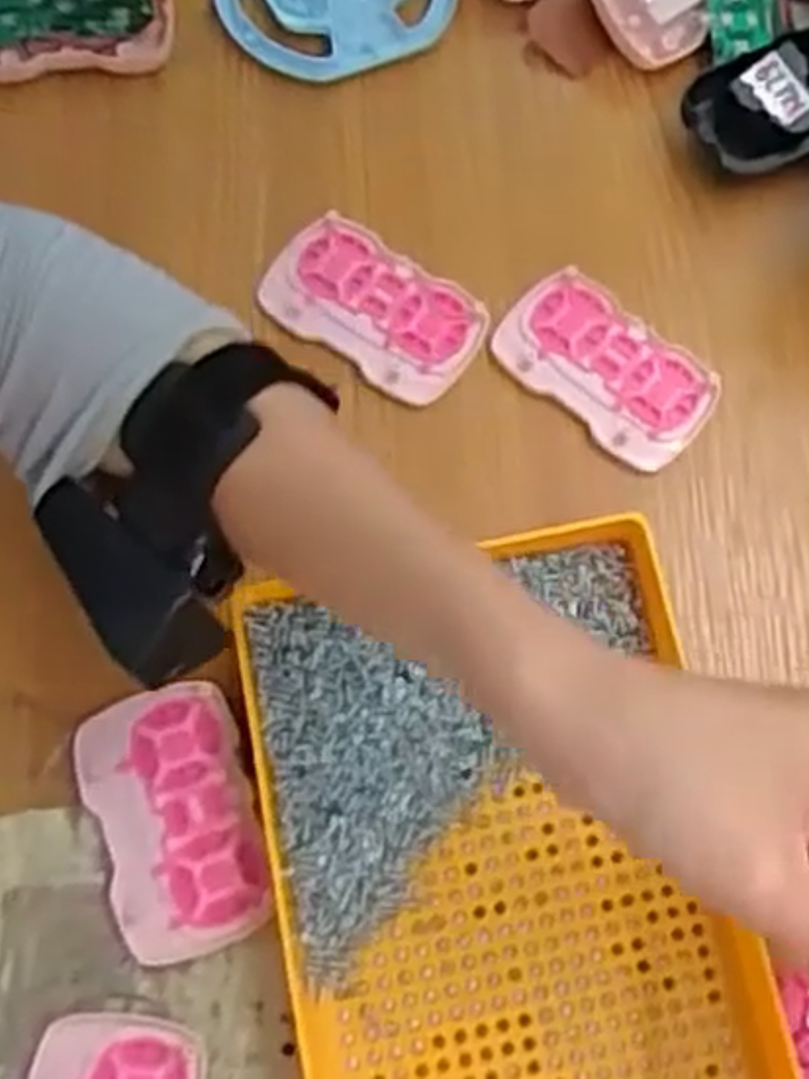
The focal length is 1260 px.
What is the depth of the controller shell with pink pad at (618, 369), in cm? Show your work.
Opposite edges: (518, 299), (694, 439)
True size ≈ 9.0 cm
Size in pixels = √((694 − 518)² + (439 − 299)²) = 225 px
Depth = focal length × true size / size in pixels = 1260 × 9.0 / 225 = 50.4 cm
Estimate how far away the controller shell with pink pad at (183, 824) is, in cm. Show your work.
Opposite edges: (140, 693), (211, 954)
True size ≈ 9.2 cm
Size in pixels = √((211 − 140)² + (954 − 693)²) = 270 px
Depth = focal length × true size / size in pixels = 1260 × 9.2 / 270 = 42.9 cm
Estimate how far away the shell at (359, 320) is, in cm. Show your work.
Opposite edges: (281, 249), (466, 370)
True size ≈ 8.8 cm
Size in pixels = √((466 − 281)² + (370 − 249)²) = 221 px
Depth = focal length × true size / size in pixels = 1260 × 8.8 / 221 = 50.2 cm
